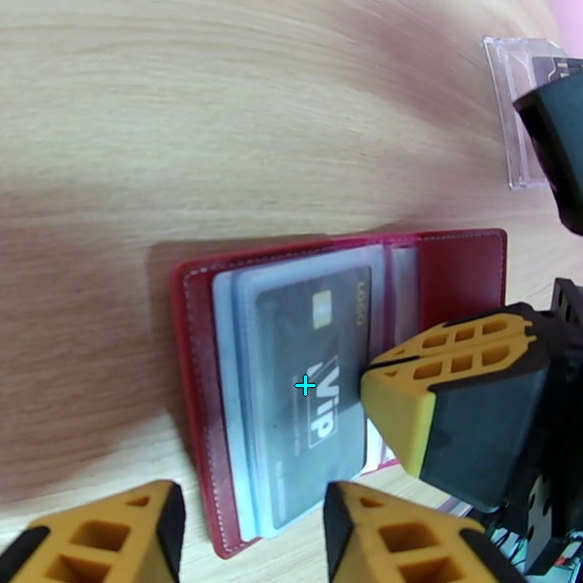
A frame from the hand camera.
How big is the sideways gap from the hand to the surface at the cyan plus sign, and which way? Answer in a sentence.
Relative to the jaws, the side-to-side position of the surface at the cyan plus sign is 1.6 centimetres to the right.
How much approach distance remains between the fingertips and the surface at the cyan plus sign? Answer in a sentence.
Only counting the approach direction, the surface at the cyan plus sign is forward of the fingertip plane by 3.9 centimetres.
